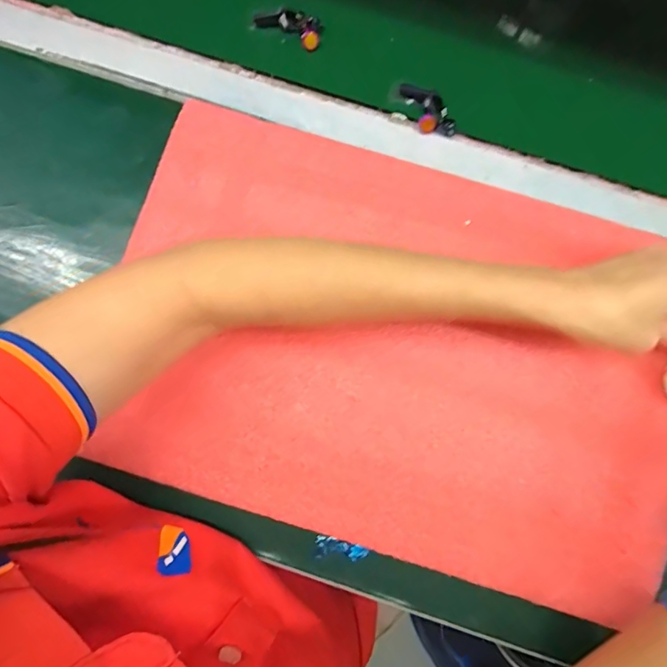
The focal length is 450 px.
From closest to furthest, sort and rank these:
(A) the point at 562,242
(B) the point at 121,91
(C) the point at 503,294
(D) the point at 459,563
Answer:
(C) the point at 503,294 → (D) the point at 459,563 → (A) the point at 562,242 → (B) the point at 121,91

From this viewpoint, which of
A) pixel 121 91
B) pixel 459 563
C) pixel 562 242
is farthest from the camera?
pixel 121 91

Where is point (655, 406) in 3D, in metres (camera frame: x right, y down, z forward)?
(0.221, 0.050, 0.305)

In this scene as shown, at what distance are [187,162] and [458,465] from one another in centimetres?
29.1

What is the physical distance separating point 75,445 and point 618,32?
20.82 inches

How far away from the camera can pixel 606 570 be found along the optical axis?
0.933 feet

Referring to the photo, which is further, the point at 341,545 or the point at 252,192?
the point at 252,192

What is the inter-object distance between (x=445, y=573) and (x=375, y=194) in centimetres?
25.9

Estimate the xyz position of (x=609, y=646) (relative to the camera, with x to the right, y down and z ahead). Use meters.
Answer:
(0.162, 0.183, 0.259)

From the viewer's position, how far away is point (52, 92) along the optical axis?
14.11 inches

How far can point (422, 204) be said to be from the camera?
1.049ft

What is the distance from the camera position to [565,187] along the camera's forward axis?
1.112 ft

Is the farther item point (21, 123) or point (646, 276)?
point (21, 123)

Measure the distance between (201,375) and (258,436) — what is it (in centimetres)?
5.7

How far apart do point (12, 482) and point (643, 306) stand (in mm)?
317

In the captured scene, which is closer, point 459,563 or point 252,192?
point 459,563

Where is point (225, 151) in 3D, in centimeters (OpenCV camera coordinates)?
(-8.1, -13.7, 33.9)

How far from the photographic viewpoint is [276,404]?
305 mm

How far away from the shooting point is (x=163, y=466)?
29.7 centimetres

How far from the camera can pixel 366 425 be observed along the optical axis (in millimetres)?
303

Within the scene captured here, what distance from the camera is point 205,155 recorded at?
13.27 inches

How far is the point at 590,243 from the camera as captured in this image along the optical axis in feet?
1.05

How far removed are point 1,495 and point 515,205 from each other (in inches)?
13.38
